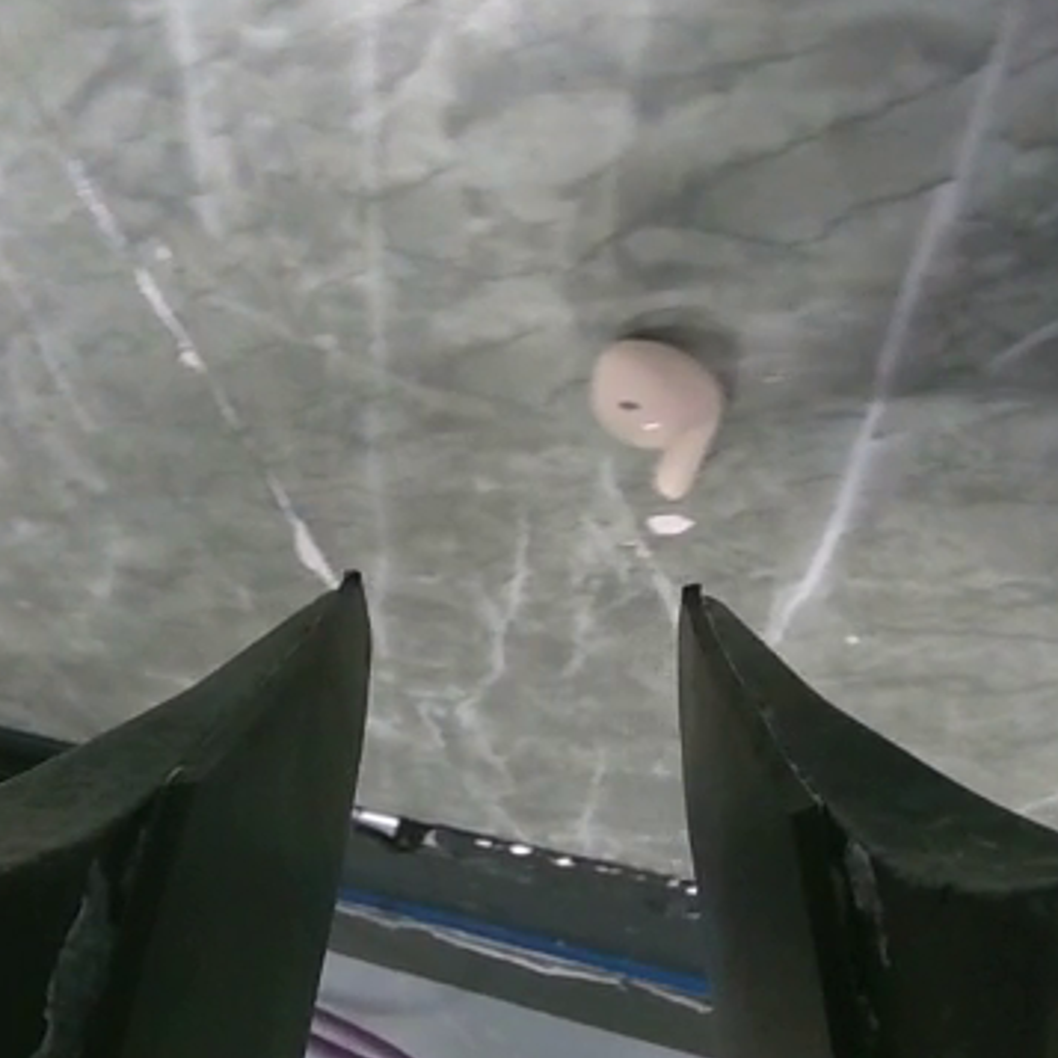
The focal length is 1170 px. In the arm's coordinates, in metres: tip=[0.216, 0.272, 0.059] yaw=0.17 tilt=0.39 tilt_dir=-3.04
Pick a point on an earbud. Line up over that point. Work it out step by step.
Earbud: pixel (653, 398)
Where the gripper would land: (623, 417)
Error right in the picture ≈ 0.004 m
Error up in the picture ≈ 0.004 m
Picture right, in the arm's axes = (cos(yaw), sin(yaw)) = (cos(0.17), sin(0.17)) = (0.986, 0.169)
Picture up, in the arm's axes = (-sin(yaw), cos(yaw)) = (-0.169, 0.986)
Move = error right * picture right + error up * picture up = 0.004 * (0.986, 0.169) + 0.004 * (-0.169, 0.986) = (0.003, 0.005) m
Goal = tip + move = (0.216, 0.272) + (0.003, 0.005) = (0.219, 0.277) m
Length of the move = sqrt(0.003^2 + 0.005^2) = 0.006 m
Lined up before moving (within 0.02 m)? 0.006 < 0.02, so yes
